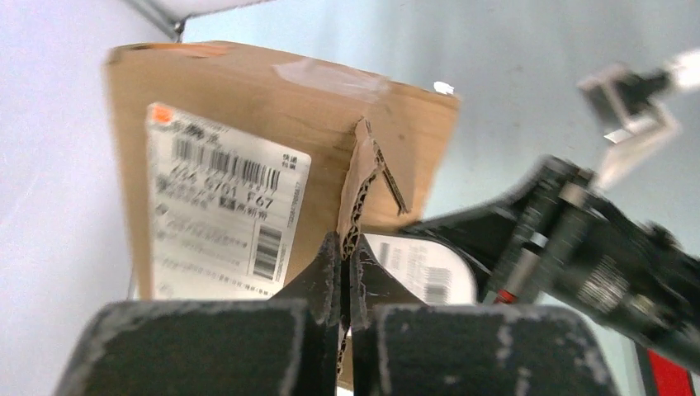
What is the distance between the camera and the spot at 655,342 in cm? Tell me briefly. Depth: 18.4 centimetres.
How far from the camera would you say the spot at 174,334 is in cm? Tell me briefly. The spot at 174,334 sits about 3.3 centimetres away.
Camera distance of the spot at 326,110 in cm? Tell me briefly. Somewhere near 14.6 centimetres.
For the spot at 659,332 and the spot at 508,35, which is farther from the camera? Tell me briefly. Probably the spot at 508,35.
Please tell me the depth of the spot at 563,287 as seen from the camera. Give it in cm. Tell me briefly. Roughly 19.9 centimetres from the viewpoint.
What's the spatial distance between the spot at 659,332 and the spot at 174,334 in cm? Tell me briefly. 23.6 centimetres
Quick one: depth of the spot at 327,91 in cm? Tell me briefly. Roughly 15.0 centimetres from the viewpoint.
